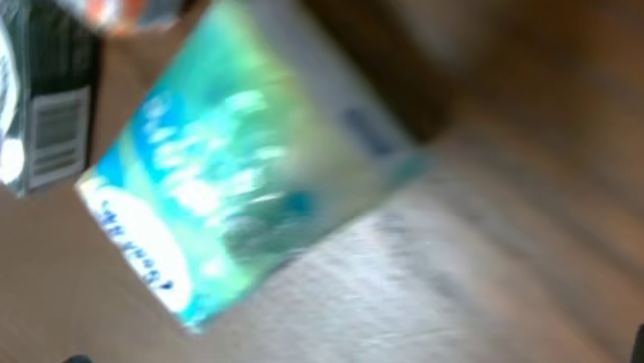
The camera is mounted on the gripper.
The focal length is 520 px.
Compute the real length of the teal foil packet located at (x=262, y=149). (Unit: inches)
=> 2.8 inches.
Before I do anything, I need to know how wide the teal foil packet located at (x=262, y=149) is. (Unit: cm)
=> About 4.6 centimetres, judging by the image.
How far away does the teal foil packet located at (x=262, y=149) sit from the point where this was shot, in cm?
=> Roughly 9.9 centimetres.
